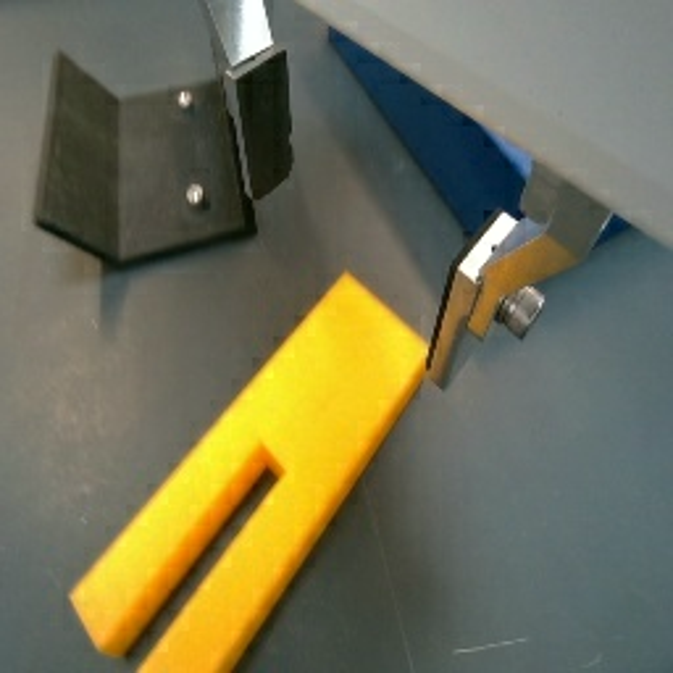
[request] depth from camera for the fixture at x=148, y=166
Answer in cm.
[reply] 25.7
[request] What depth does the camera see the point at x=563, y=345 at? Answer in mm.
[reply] 211
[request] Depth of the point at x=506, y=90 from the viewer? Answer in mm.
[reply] 65
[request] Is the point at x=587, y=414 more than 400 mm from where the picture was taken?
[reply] No
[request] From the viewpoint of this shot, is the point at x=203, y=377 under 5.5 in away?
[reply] No
